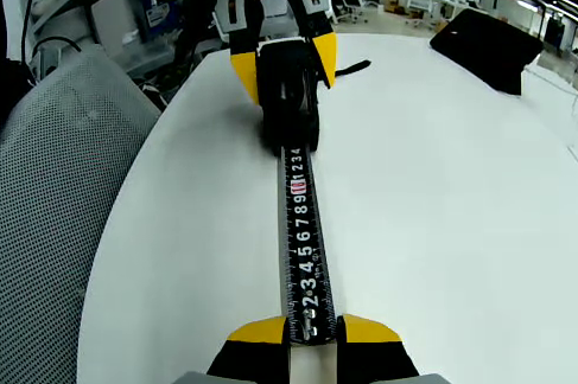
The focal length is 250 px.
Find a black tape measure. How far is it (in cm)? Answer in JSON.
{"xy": [310, 312], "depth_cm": 11.5}
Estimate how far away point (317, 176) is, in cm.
20.2
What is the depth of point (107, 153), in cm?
21.7
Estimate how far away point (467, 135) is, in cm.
22.7
